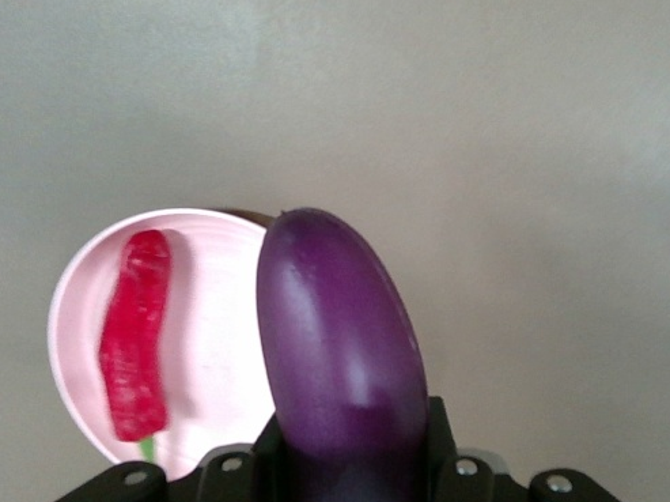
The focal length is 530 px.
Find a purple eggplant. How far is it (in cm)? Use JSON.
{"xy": [343, 362], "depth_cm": 11.1}
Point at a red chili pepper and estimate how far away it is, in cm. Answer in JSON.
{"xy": [139, 336], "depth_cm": 31.4}
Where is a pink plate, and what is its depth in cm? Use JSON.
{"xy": [222, 321], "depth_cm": 33.8}
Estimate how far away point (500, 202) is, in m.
0.307
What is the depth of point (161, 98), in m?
0.311
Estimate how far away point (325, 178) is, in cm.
31.4
